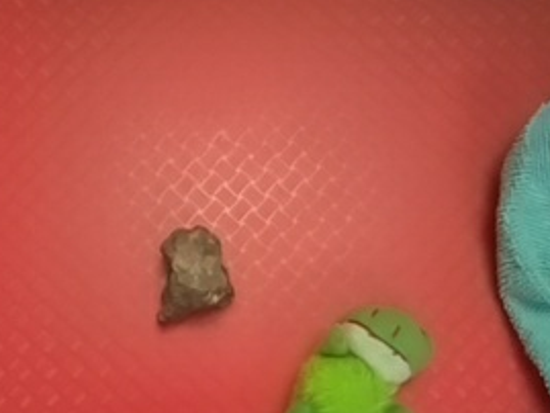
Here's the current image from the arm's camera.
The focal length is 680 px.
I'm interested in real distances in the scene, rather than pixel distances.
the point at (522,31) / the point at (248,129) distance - 135mm
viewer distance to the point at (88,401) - 271mm
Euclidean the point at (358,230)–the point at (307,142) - 45mm
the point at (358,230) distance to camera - 297mm
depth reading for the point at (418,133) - 310mm
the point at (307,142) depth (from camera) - 305mm
